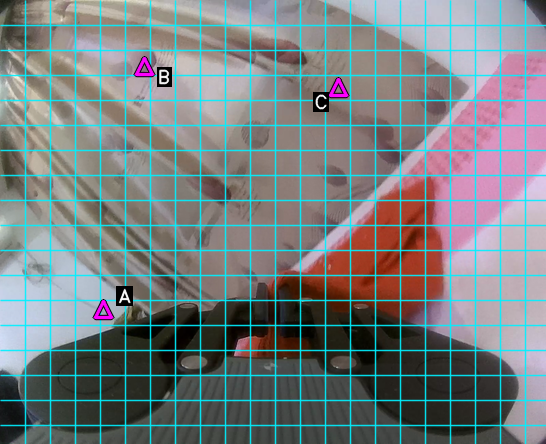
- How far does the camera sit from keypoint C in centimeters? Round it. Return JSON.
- {"answer_cm": 47}
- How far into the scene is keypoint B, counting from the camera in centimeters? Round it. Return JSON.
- {"answer_cm": 60}
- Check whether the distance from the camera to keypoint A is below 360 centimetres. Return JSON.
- {"answer": true}
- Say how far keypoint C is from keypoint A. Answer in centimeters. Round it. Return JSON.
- {"answer_cm": 183}
